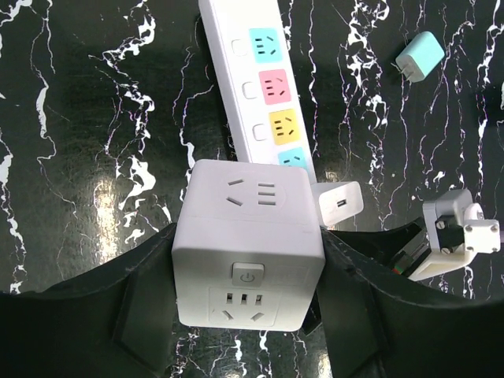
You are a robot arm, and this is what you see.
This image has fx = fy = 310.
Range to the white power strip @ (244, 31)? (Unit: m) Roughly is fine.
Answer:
The distance between the lens and the white power strip @ (244, 31) is 0.29 m.
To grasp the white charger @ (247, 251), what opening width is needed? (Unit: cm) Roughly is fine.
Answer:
The white charger @ (247, 251) measures 6 cm across.
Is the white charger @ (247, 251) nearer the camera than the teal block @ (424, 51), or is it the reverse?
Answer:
Of the teal block @ (424, 51) and the white charger @ (247, 251), the one nearer the lens is the white charger.
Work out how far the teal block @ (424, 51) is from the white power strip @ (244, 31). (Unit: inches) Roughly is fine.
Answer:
In the real scene, the teal block @ (424, 51) and the white power strip @ (244, 31) are separated by 9 in, point to point.
